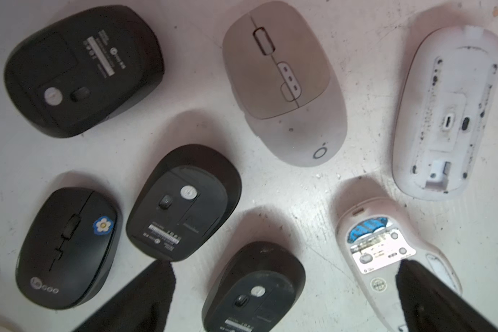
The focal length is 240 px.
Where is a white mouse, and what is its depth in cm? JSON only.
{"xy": [375, 254], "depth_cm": 17.7}
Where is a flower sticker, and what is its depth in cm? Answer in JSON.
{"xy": [103, 225], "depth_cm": 17.9}
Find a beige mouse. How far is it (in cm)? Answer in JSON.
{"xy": [281, 82], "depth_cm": 15.3}
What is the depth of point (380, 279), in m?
0.18
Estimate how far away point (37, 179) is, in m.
0.19
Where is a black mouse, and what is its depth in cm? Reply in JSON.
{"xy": [254, 291], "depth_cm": 17.6}
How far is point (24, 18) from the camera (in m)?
0.17
